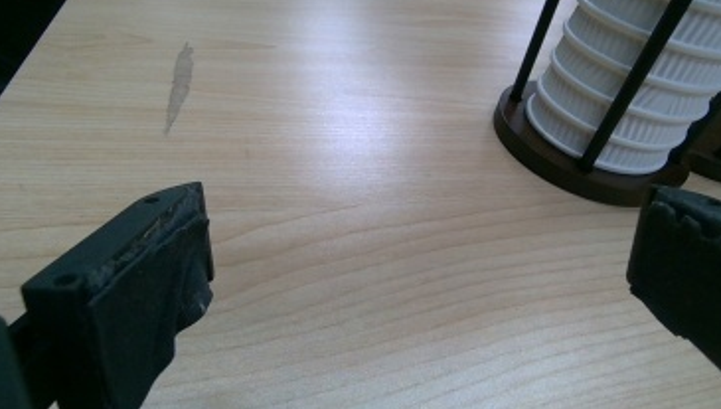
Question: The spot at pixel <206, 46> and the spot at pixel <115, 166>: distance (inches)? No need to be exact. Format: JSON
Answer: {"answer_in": 5}

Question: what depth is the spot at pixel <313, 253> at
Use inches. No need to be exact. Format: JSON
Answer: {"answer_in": 6}

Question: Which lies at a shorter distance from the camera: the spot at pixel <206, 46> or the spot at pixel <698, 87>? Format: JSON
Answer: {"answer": "spot at pixel <698, 87>"}

